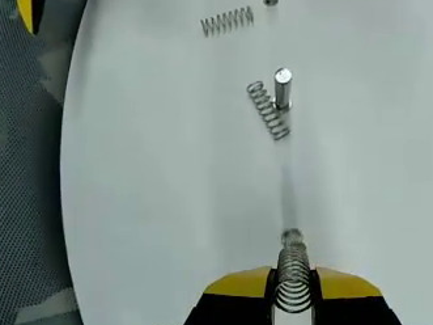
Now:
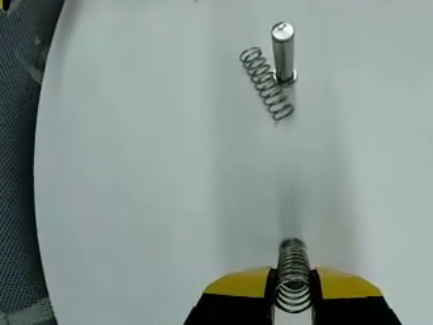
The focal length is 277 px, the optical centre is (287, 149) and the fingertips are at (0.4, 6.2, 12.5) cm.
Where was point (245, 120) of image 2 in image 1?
[246, 142]
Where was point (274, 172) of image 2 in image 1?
[272, 186]
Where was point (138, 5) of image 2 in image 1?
[152, 35]
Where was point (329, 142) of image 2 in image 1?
[318, 159]
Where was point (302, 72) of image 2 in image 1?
[295, 99]
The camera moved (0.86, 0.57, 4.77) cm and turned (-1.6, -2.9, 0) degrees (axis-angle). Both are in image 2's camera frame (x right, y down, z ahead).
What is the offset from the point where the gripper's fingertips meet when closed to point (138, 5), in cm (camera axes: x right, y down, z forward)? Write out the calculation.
In image 1: (152, 35)
Lens distortion: too large to triangulate
Depth ≈ 19.9 cm
Right of the camera ≈ -13.5 cm
Down from the camera ≈ -13.0 cm
Offset = (right, down, depth) - fingertips = (-13.5, -13.0, 19.9) - (0.4, 6.2, 12.5) = (-13.9, -19.2, 7.4) cm
Would closing now pinch that exact spot? no
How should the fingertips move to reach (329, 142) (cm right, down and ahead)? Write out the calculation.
In image 1: (318, 159)
Lens distortion: small
Corrected for the turn = (318, 159) rotated by (1.6, 2.9, 0) degrees = (332, 151)
Parallax in y = 151 - 142 = 9 px, too small to triangulate
Depth ≈ 17.8 cm
Right of the camera = (x - centre x) * depth / focal length = (329 - 287) * 17.8 / 277 = 2.7 cm
Down from the camera = (y - centre y) * depth / focal length = (142 - 149) * 17.8 / 277 = -0.4 cm
Offset = (right, down, depth) - fingertips = (2.7, -0.4, 17.8) - (0.4, 6.2, 12.5) = (2.3, -6.6, 5.3) cm
Would closing now pinch that exact spot? no
